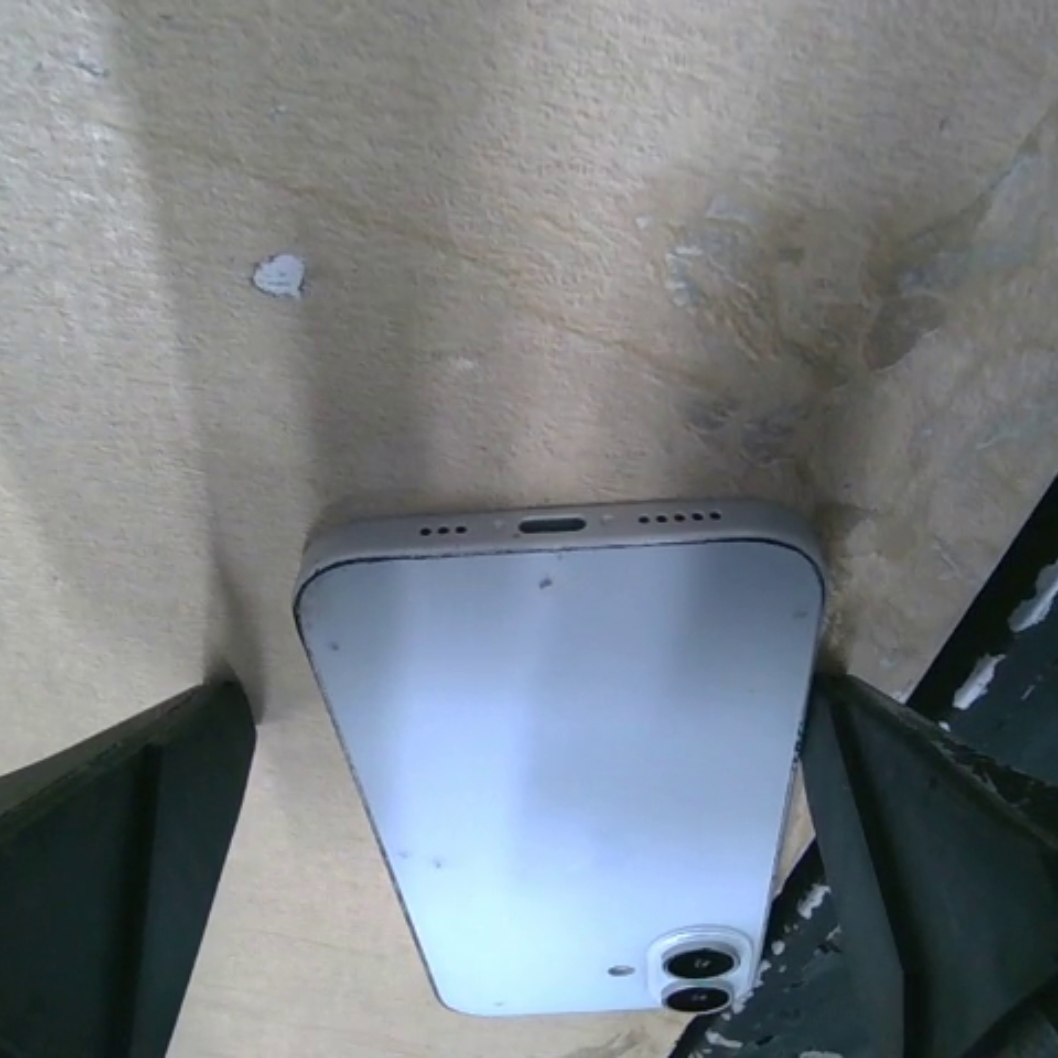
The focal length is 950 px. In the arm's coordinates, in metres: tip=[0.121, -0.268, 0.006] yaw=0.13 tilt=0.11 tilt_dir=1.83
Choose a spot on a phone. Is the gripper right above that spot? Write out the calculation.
Phone: pixel (565, 651)
Where the gripper would land: (526, 698)
Gap right in the picture: about 0.006 m
Gap up in the picture: about 0.018 m
Picture right, in the arm's axes = (cos(yaw), sin(yaw)) = (cos(0.13), sin(0.13)) = (0.992, 0.130)
Picture up, in the arm's axes = (-sin(yaw), cos(yaw)) = (-0.130, 0.992)
Move = gap right * picture right + gap up * picture up = 0.006 * (0.992, 0.130) + 0.018 * (-0.130, 0.992) = (0.004, 0.019) m
New position = tip + move = (0.121, -0.268) + (0.004, 0.019) = (0.125, -0.249) m
Length of the move = sqrt(0.004^2 + 0.019^2) = 0.019 m
Lined up (within 0.02 m)? 0.019 < 0.02, so yes
